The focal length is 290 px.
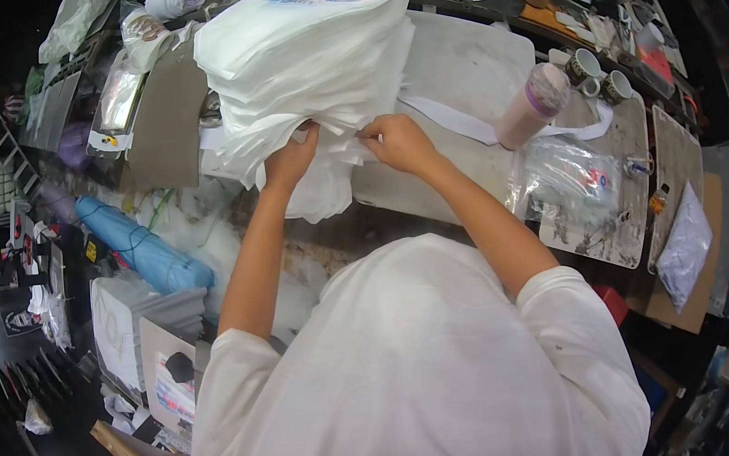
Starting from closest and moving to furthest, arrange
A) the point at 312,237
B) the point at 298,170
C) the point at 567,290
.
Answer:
the point at 567,290
the point at 298,170
the point at 312,237

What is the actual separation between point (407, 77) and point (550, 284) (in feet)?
1.785

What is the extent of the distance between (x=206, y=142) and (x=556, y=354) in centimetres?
86.8

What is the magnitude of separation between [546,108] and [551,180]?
0.228 metres

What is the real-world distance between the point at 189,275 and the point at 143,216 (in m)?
0.730

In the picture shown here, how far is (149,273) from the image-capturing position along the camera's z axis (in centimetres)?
142.3

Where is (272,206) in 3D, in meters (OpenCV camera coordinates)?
(-0.135, -0.032, 0.401)

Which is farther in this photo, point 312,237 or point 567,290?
point 312,237

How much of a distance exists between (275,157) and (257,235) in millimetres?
117

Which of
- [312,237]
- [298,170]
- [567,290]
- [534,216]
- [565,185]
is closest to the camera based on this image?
[567,290]

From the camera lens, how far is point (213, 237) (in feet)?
5.133

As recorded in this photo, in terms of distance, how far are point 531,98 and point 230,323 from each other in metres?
0.568

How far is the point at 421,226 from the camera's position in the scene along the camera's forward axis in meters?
1.589

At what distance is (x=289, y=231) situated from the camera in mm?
1524

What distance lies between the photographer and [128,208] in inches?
67.16

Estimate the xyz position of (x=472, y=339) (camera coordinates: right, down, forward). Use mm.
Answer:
(101, 103, 236)

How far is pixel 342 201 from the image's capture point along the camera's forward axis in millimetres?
578

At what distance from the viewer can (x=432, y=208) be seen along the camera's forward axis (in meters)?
0.612

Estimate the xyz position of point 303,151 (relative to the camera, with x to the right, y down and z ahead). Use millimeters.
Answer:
(-89, -113, 401)

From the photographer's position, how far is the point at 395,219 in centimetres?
152.1

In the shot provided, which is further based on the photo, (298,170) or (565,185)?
(565,185)

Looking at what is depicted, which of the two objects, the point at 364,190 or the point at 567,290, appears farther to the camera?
the point at 364,190

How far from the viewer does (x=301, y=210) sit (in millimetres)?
579
